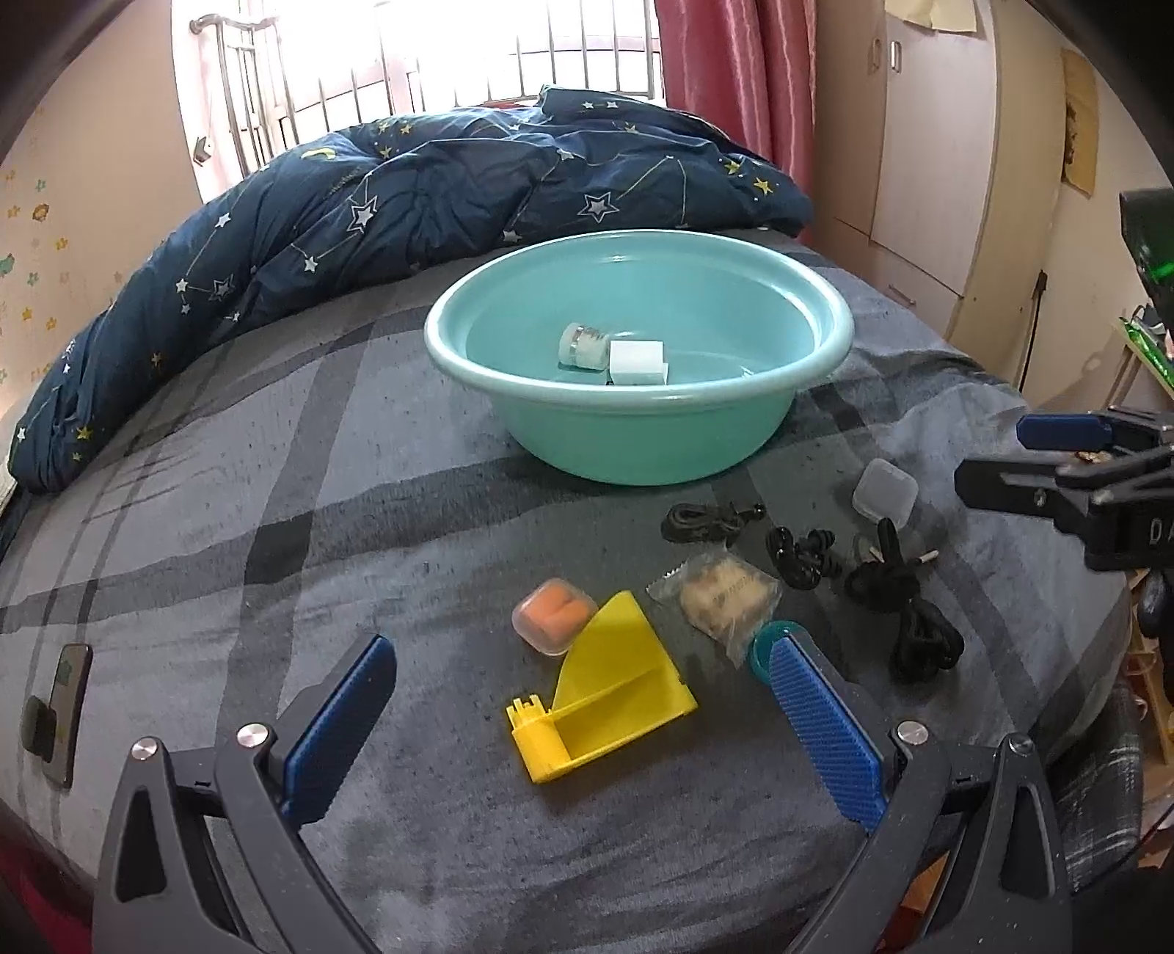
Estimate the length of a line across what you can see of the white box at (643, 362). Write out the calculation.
True size ≈ 4.2 cm
Edge pixels: (609, 362), (667, 362)
Size in the image = 667 − 609 = 58 px
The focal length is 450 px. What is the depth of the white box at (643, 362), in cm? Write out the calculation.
Distance from the camera = focal length × true size ÷ size in the image = 450 × 4.2 ÷ 58 = 32.6 cm
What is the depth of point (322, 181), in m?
0.482
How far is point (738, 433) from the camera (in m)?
0.227
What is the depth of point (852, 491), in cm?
24.9
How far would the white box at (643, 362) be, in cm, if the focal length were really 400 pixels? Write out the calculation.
Distance from the camera = focal length × true size ÷ size in the image = 400 × 4.2 ÷ 58 = 29.0 cm
